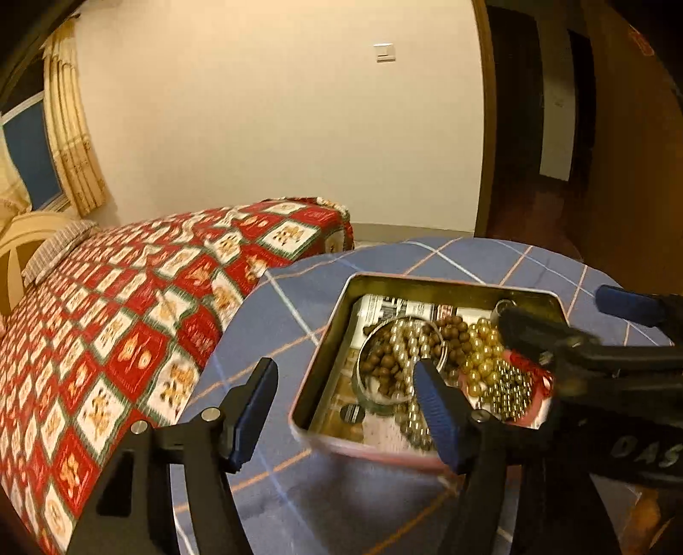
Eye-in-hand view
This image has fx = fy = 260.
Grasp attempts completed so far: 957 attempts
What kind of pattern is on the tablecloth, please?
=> Crossing white and orange lines on blue
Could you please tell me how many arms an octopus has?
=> An octopus has eight arms.
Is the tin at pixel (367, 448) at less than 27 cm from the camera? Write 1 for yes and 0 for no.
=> 1
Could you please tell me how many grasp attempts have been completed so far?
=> 957 attempts
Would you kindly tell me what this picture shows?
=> Black gripper fingers reach around an open tin of beaded jewelry on a cloth-covered table, with a bed and a doorway in the background.
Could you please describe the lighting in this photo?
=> Dim, warm indoor lighting
